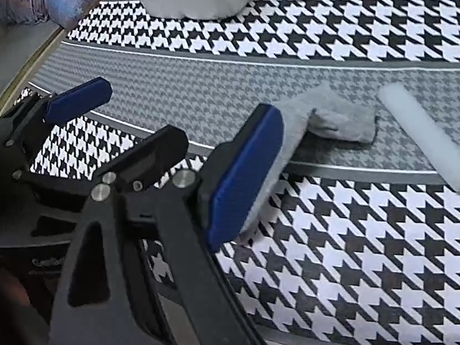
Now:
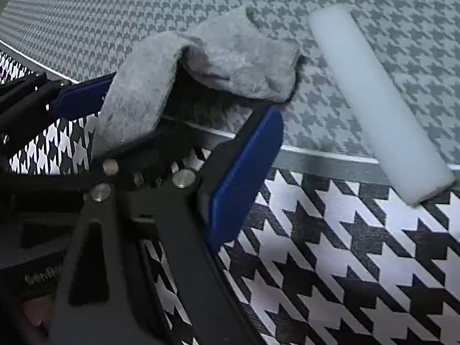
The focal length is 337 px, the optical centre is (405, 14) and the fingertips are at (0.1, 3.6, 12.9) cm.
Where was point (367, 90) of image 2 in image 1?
[424, 133]
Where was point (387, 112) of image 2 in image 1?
[439, 143]
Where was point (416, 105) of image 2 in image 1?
[453, 139]
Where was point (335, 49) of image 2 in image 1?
[399, 110]
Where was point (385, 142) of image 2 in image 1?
[440, 159]
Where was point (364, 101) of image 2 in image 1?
[423, 139]
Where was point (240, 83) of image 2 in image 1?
[345, 132]
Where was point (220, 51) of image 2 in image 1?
[327, 112]
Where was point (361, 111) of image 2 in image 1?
[422, 144]
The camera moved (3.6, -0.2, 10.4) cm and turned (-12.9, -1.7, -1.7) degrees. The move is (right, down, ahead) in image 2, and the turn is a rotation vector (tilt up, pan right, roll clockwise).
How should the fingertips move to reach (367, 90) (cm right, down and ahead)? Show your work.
In image 1: (424, 133)
Lens distortion: small
With the camera's turn undone = (424, 133) rotated by (12.9, 1.7, 1.7) degrees = (431, 53)
Parallax in x = 431 − 367 = 64 px
Pixels from centre = 431 − 405 = 26 px
Depth = (focal length × move right − pixels from centre × move ahead) / parallax = (337 × 3.6 − 26 × 10.4) / 64 = (1213.2 − 270.4) / 64 = 942.8 / 64 = 14.7 cm
Right of the camera = (x − centre x) × depth / focal length = (367 − 405) × 14.7 / 337 = -1.7 cm
Down from the camera = (y − centre y) × depth / focal length = (90 − 14) × 14.7 / 337 = 3.3 cm
Offset = (right, down, depth) − fingertips = (-1.7, 3.3, 14.7) − (0.1, 3.6, 12.9) = (-1.8, -0.3, 1.8) cm
Would closing now pinch that exact spot? no
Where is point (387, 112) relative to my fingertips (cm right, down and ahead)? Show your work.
In image 1: (439, 143)
Lens distortion: small
With the camera's turn undone = (439, 143) rotated by (12.9, 1.7, 1.7) degrees = (444, 63)
Parallax in x = 444 − 387 = 57 px
Pixels from centre = 444 − 405 = 39 px
Depth = (focal length × move right − pixels from centre × move ahead) / parallax = (337 × 3.6 − 39 × 10.4) / 57 = (1213.2 − 405.6) / 57 = 807.6 / 57 = 14.2 cm
Right of the camera = (x − centre x) × depth / focal length = (387 − 405) × 14.2 / 337 = -0.8 cm
Down from the camera = (y − centre y) × depth / focal length = (112 − 14) × 14.2 / 337 = 4.1 cm
Offset = (right, down, depth) − fingertips = (-0.8, 4.1, 14.2) − (0.1, 3.6, 12.9) = (-0.9, 0.5, 1.3) cm
Would closing now pinch that exact spot? maybe
